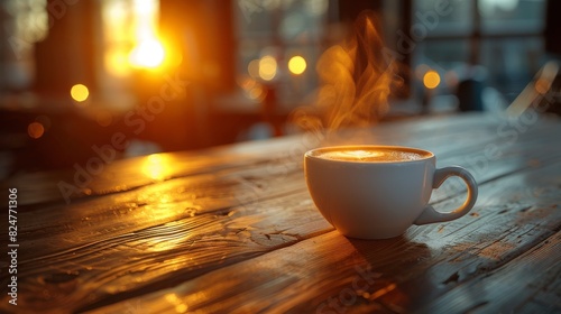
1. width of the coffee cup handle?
about 3.2 centimetres
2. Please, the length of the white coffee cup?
about 11.6 centimetres
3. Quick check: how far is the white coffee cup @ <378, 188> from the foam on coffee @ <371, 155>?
about 5.1 centimetres
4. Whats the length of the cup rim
about 9.3 centimetres
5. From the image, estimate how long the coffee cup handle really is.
about 4.7 centimetres
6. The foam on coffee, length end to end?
about 8.5 centimetres
